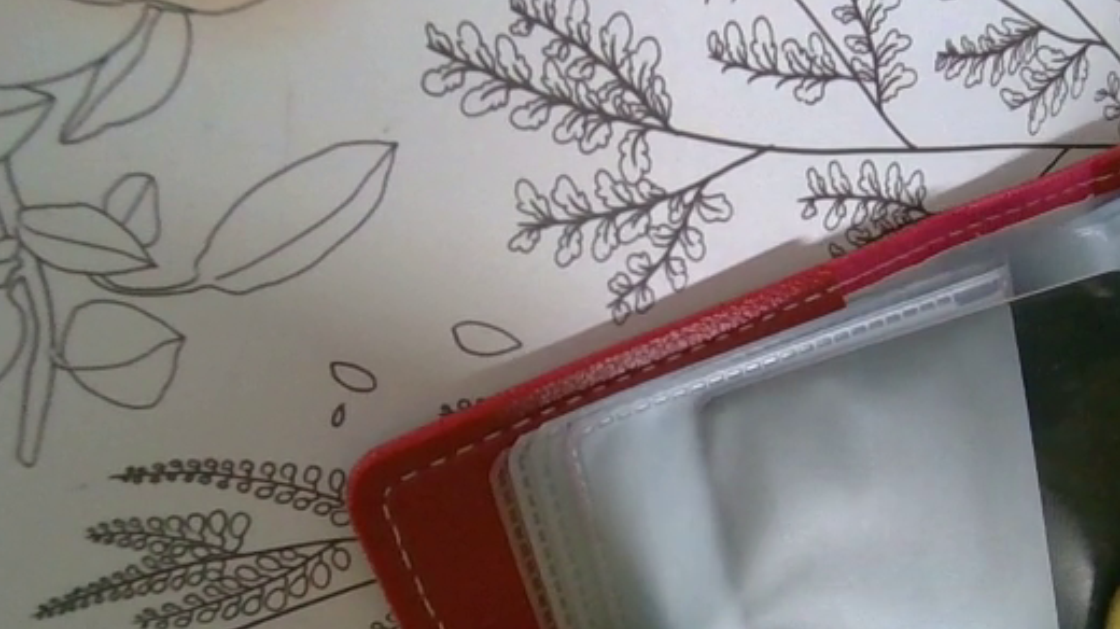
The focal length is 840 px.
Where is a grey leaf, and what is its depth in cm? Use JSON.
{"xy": [285, 227], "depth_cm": 7.5}
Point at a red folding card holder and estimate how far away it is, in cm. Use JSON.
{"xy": [434, 528], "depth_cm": 8.4}
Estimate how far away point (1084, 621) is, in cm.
11.0
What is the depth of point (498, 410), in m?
0.085
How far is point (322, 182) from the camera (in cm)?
7.5
